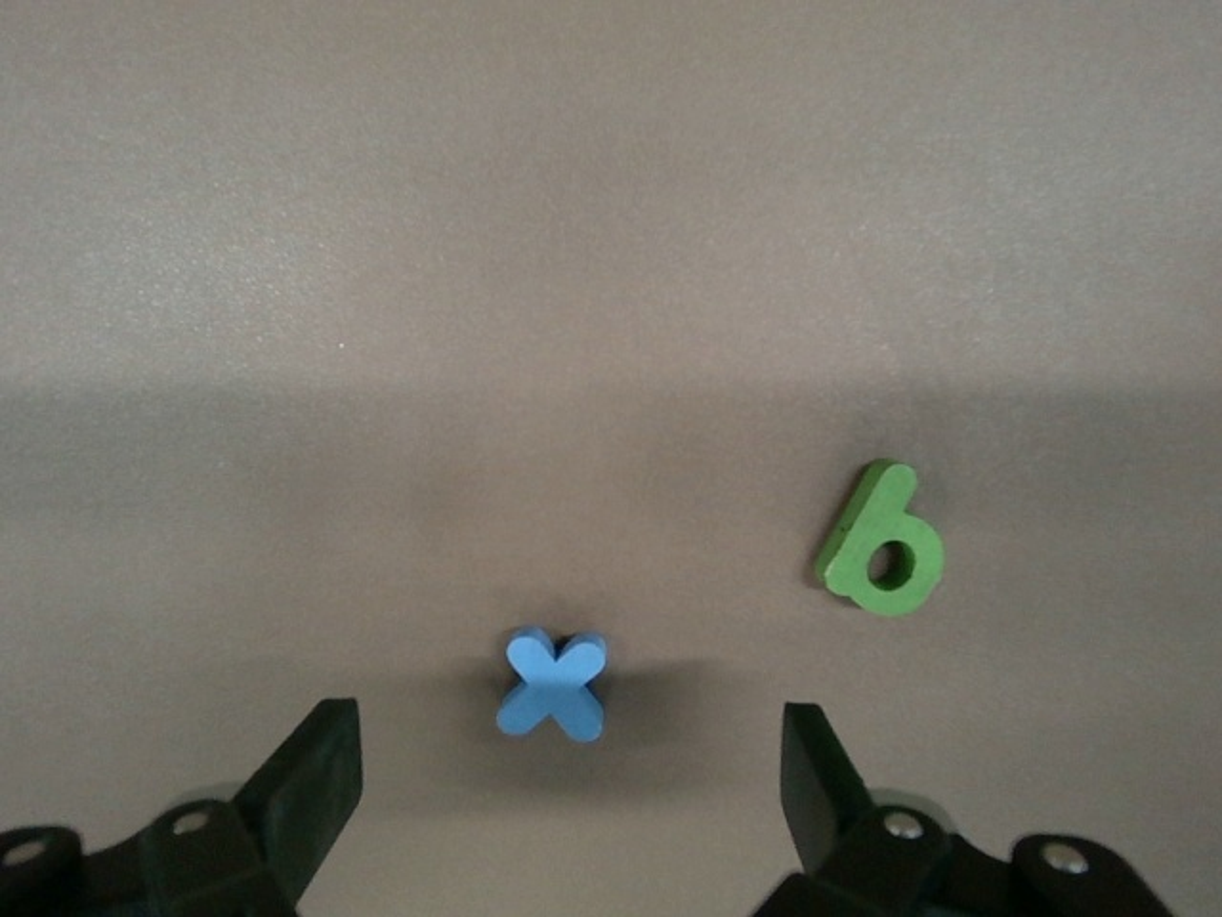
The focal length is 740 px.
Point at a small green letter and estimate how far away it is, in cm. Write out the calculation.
Pixel: (875, 524)
Endpoints: (845, 515), (941, 569)
Size in pixels = sqrt((941 - 845)**2 + (569 - 515)**2) = 110 px
True size ~ 2.5 cm
Distance = focal length * true size / size in pixels = 740 * 2.5 / 110 = 16.8 cm
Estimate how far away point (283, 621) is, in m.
0.172
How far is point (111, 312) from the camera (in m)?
0.161
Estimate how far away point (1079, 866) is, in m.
0.094
